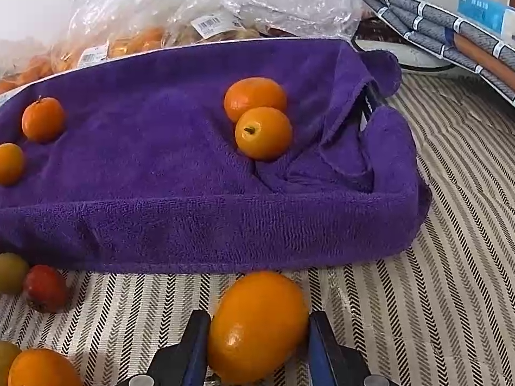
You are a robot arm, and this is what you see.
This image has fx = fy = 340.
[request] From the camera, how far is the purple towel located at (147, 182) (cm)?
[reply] About 18.7cm.
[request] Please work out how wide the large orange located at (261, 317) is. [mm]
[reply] Looks like 40mm.
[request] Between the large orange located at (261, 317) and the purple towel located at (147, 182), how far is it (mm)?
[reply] ~121mm
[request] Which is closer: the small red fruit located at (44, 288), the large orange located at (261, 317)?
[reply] Looks like the large orange.
